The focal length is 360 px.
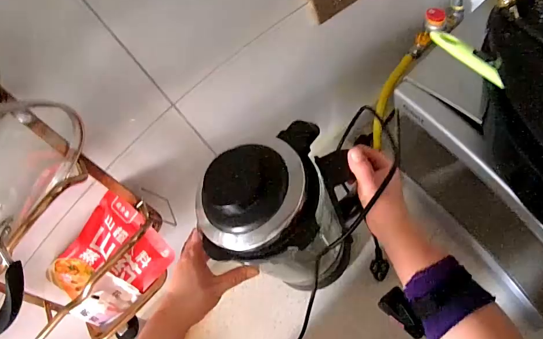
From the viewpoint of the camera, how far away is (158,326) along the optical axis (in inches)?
13.68

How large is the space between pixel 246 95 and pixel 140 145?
175 millimetres

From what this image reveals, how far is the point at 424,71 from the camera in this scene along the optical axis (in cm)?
42.0

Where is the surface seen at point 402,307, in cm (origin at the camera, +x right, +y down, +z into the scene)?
(16.0, 16.4, 38.9)

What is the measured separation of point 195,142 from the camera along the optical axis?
48.2 cm

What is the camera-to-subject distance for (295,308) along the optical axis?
574 mm

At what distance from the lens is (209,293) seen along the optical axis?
0.385m

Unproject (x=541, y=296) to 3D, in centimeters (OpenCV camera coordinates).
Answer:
(41.0, 17.2, 40.1)

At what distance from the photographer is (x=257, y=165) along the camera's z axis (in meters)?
0.358

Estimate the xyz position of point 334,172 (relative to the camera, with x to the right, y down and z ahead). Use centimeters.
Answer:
(7.6, 0.3, 43.1)

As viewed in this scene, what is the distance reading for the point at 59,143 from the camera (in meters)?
0.331

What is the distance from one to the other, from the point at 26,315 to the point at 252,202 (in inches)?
31.35

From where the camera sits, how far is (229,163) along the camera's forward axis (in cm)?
36.1

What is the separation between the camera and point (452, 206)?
52.4 cm
